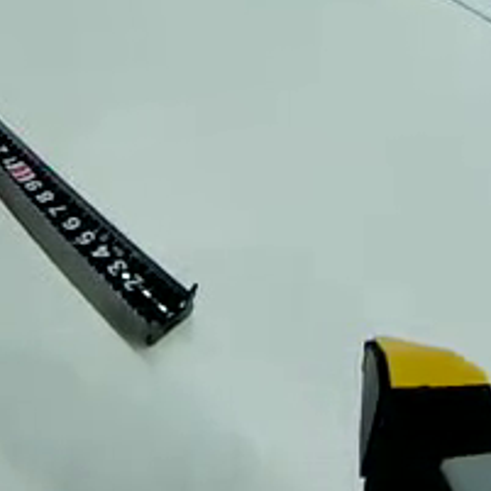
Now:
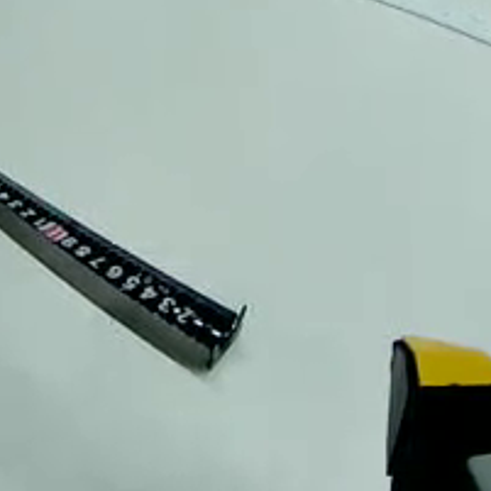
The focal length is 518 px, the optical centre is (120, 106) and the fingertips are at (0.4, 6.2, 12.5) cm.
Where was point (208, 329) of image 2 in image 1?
[155, 302]
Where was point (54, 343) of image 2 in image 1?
out of view
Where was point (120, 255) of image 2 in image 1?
[81, 206]
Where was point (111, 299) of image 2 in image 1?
[60, 251]
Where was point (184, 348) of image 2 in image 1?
[125, 318]
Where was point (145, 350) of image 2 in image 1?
[89, 313]
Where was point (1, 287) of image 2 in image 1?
out of view
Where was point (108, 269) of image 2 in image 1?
[66, 220]
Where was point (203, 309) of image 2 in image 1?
[154, 279]
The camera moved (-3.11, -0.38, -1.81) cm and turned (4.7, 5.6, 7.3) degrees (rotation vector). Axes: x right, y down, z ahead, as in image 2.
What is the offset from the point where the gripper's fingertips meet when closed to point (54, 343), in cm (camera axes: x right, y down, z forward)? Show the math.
In image 1: out of view, so can't triangulate
Estimated depth ≈ 21.2 cm
Right of the camera ≈ -2.9 cm
Down from the camera ≈ 10.5 cm
From the fingertips = (right, down, depth) - fingertips = (-2.9, 10.5, 21.2) - (0.4, 6.2, 12.5) = (-3.3, 4.3, 8.7) cm
Would closing now pinch that exact spot? no
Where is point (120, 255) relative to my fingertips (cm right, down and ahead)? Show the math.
In image 1: (81, 206)
Lens distortion: small
With the camera's turn undone = (81, 206) rotated by (-4.7, -5.6, -7.3) degrees = (45, 260)
Shift in x = 45 - 120 = -75 px
Pixels from centre = 45 - 120 = -75 px
Depth = (focal length · move right - pixels from centre · move ahead) / shift = (518 · (-3.11) - (-75) · (-1.81)) / (-75) = (-1610.98 - 135.75) / (-75) = -1746.73 / (-75) = 23.3 cm
Right of the camera ≈ 0.0 cm
Down from the camera ≈ 6.9 cm
From the fingertips = (right, down, depth) - fingertips = (0.0, 6.9, 23.3) - (0.4, 6.2, 12.5) = (-0.4, 0.7, 10.8) cm
Would closing now pinch that exact spot? no
